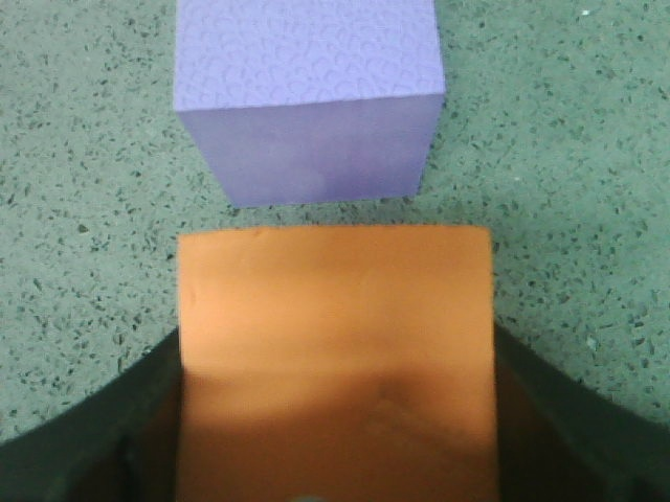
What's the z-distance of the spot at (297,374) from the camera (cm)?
8.8 cm
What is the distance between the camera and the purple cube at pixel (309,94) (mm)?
112 mm
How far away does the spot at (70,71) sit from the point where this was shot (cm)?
18.8 cm
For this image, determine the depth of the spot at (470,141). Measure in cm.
17.2 cm
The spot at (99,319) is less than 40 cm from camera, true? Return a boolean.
true
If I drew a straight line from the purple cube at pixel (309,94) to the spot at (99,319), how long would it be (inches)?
3.9 in
